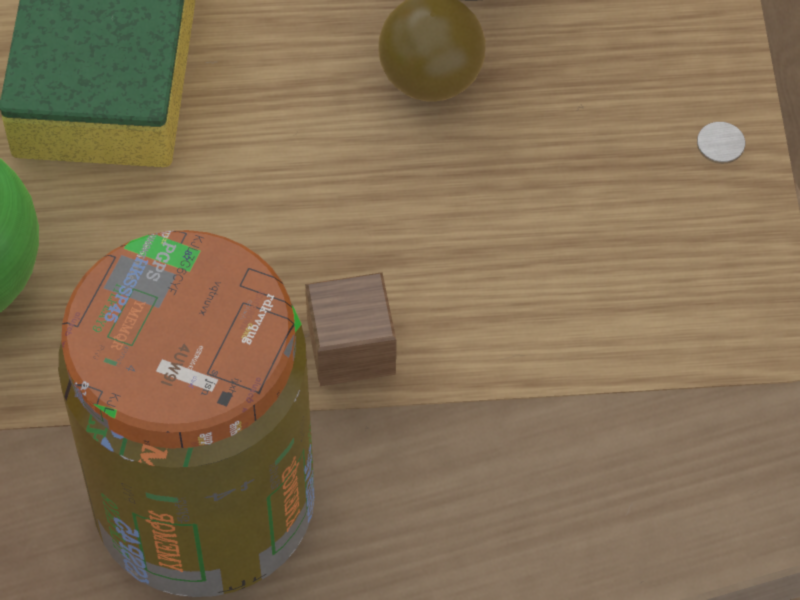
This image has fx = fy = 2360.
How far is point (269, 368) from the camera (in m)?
0.74
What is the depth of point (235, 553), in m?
0.81
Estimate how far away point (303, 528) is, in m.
0.84
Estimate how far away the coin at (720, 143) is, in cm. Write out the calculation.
Real size ≈ 1.9 cm
Opposite edges: (697, 143), (744, 143)
Size in the image = 744 - 697 = 47 px
Depth = focal length * real size / size in the image = 2360 * 1.9 / 47 = 95.4 cm
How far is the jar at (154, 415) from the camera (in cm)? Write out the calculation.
Real size ≈ 7.9 cm
Opposite edges: (69, 421), (309, 406)
Size in the image = sqrt((309 - 69)^2 + (421 - 406)^2) = 240 px
Depth = focal length * real size / size in the image = 2360 * 7.9 / 240 = 77.7 cm
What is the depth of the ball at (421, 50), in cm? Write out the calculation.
Real size ≈ 4.2 cm
Opposite edges: (378, 50), (484, 50)
Size in the image = 484 - 378 = 106 px
Depth = focal length * real size / size in the image = 2360 * 4.2 / 106 = 93.5 cm
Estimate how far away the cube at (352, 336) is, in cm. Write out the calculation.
Real size ≈ 3.9 cm
Opposite edges: (343, 278), (359, 379)
Size in the image = sqrt((359 - 343)^2 + (379 - 278)^2) = 102 px
Depth = focal length * real size / size in the image = 2360 * 3.9 / 102 = 90.2 cm
